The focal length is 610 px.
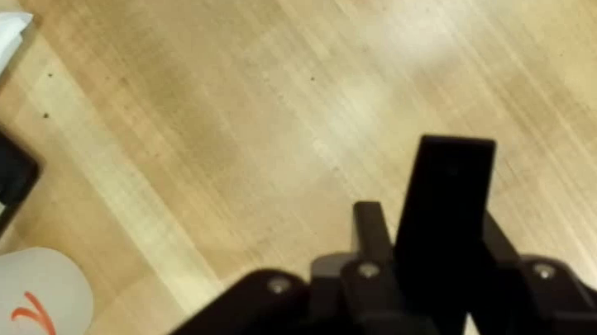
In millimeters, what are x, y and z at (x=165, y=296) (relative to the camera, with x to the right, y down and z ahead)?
(-69, 67, 316)

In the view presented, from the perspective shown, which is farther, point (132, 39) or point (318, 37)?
point (132, 39)

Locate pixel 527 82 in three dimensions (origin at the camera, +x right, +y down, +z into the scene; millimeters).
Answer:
(99, -37, 262)

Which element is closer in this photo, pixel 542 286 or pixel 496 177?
pixel 542 286

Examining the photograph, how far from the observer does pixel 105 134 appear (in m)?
0.310

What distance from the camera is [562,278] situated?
0.405ft

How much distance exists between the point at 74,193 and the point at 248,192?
0.094 m

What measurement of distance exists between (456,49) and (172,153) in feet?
0.474

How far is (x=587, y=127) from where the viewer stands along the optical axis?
0.259 metres

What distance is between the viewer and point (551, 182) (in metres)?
0.265

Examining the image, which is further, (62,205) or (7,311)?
(62,205)

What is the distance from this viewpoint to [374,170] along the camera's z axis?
28.2 cm

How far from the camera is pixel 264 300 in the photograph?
11.3 centimetres

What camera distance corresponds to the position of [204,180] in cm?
30.2

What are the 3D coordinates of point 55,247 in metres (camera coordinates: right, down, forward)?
(-0.129, 0.043, 0.325)

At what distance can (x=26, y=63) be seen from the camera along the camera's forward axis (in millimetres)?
314

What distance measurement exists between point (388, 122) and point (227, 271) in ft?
0.361

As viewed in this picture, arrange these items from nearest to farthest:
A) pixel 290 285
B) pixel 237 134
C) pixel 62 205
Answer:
1. pixel 290 285
2. pixel 237 134
3. pixel 62 205

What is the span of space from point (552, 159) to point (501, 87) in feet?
0.128

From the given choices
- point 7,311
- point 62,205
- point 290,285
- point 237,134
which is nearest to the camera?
point 290,285

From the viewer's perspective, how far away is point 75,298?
1.015ft

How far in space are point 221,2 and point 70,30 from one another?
80 mm

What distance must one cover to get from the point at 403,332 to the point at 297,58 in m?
0.202
